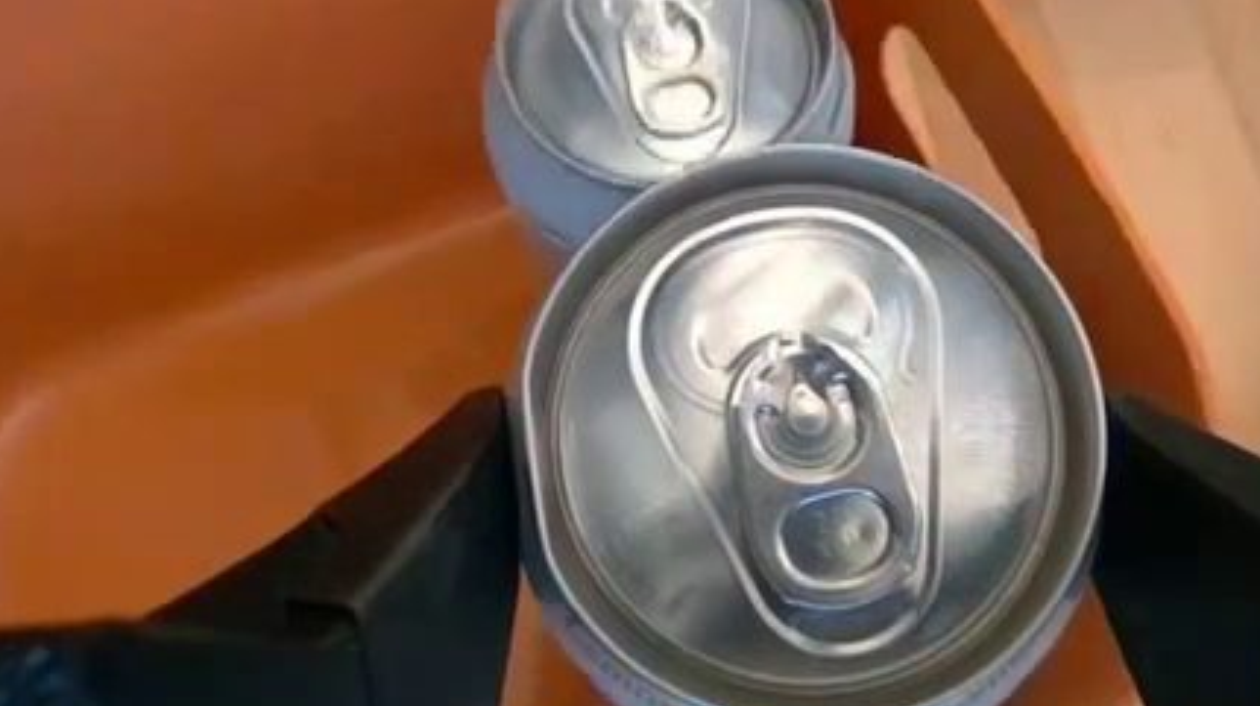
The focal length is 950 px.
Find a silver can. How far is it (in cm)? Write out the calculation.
Location: (810, 432)
Endpoints: (524, 483), (1102, 430)
Size in pixels = √((1102 - 524)² + (483 - 430)²) = 580 px
Actual size ≈ 5.6 cm
Distance = focal length · actual size / size in pixels = 950 · 5.6 / 580 = 9.2 cm
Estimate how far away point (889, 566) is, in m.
0.087
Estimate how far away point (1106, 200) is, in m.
0.152
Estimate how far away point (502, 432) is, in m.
0.095
